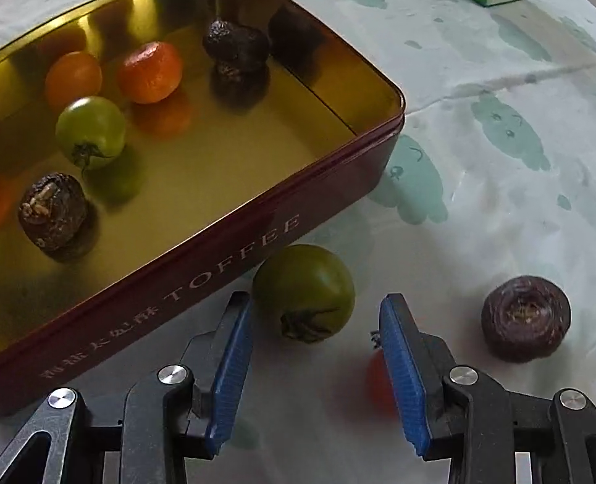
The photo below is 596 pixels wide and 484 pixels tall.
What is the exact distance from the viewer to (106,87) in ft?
0.660

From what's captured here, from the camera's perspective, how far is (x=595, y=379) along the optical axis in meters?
0.144

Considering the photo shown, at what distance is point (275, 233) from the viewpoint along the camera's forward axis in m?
0.146

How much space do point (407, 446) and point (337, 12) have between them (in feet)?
0.917

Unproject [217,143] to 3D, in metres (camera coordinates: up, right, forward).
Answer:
(0.050, -0.042, 0.189)

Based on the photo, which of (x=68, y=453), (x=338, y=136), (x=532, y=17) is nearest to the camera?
(x=68, y=453)

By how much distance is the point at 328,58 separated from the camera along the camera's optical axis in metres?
0.172

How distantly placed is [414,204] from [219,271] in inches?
3.92

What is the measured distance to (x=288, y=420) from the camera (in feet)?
0.448

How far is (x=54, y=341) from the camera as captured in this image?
0.101 metres

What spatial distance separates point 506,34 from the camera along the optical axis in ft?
0.856

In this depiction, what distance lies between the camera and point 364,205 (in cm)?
17.8

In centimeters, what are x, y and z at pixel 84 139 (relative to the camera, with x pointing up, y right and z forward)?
(4.5, -9.9, 15.1)

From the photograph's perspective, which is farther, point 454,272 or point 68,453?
point 454,272

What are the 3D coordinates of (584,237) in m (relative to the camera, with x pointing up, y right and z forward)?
(-0.002, 0.168, 0.178)

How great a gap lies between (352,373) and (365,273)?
44 mm

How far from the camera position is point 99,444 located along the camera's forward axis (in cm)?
6.9

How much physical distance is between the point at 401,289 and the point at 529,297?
5.7 cm

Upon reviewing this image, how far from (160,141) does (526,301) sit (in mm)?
193

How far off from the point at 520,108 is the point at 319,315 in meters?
0.208

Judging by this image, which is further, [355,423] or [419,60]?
[419,60]

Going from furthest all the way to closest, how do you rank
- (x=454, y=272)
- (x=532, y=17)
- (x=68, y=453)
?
1. (x=532, y=17)
2. (x=454, y=272)
3. (x=68, y=453)

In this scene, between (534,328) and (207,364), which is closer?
(207,364)
